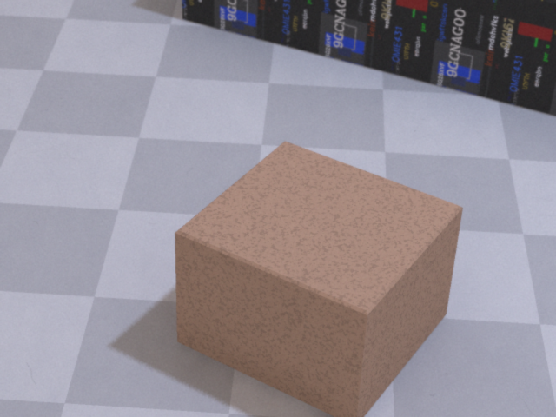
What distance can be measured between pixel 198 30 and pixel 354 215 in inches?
8.64

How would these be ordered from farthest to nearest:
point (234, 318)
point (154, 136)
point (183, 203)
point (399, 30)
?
point (399, 30) → point (154, 136) → point (183, 203) → point (234, 318)

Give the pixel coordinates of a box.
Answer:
(315, 278)

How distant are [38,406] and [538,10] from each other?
259mm

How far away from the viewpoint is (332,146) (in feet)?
1.570

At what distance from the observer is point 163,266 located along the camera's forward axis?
41.2cm

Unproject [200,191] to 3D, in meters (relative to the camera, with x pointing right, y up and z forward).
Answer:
(-0.030, 0.006, 0.450)

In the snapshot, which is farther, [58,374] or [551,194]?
[551,194]

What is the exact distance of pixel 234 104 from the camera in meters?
0.502

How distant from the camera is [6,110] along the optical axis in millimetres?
492

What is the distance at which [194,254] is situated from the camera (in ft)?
1.162

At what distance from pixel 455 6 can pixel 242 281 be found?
201 mm

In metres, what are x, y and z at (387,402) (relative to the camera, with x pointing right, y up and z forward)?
(0.033, -0.060, 0.362)

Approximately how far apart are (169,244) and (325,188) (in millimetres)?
75

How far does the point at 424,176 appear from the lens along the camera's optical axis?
0.463m

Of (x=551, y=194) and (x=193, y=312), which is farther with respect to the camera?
(x=551, y=194)

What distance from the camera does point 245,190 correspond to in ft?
1.220

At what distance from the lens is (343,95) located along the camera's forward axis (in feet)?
1.677
